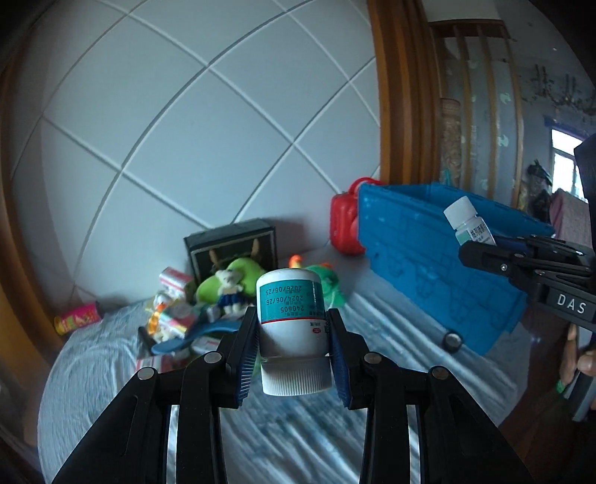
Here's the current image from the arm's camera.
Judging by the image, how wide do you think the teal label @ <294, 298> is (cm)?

Approximately 1.8 cm.

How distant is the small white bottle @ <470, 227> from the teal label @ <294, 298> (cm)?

approx 13.4 cm

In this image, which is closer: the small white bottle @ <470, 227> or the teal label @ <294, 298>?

Should be the teal label.

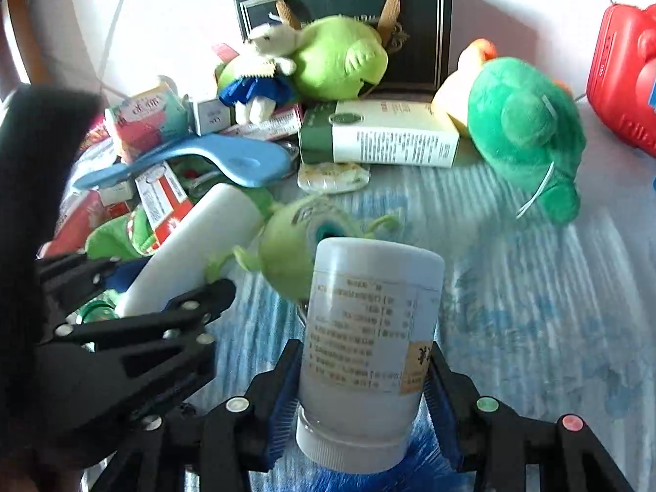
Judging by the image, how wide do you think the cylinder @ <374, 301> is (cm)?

Approximately 4.2 cm.

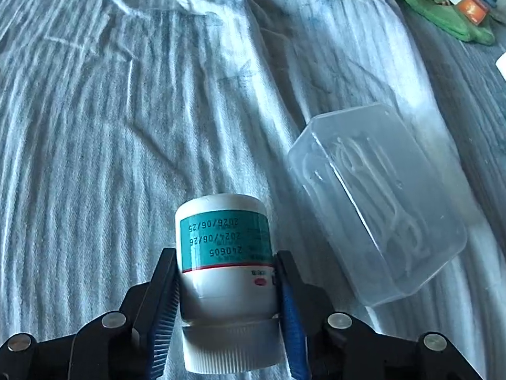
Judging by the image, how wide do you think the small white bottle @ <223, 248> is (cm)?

Approximately 3.0 cm.

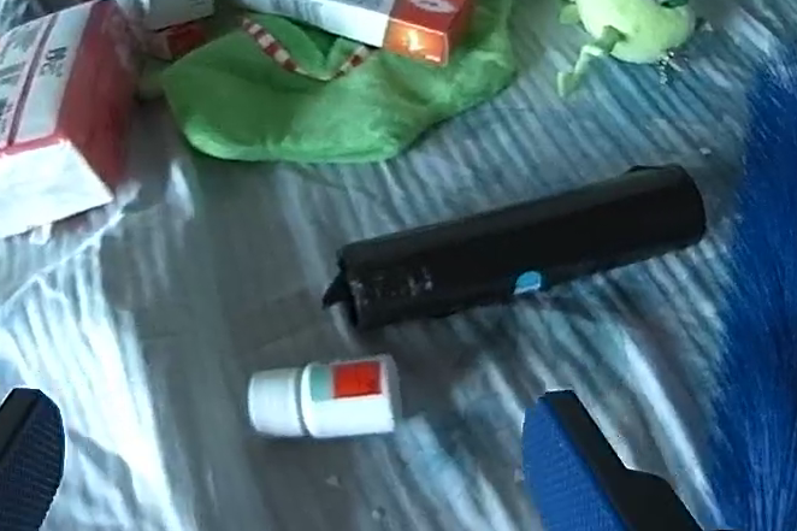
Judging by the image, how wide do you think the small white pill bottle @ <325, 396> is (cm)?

Approximately 2.7 cm.

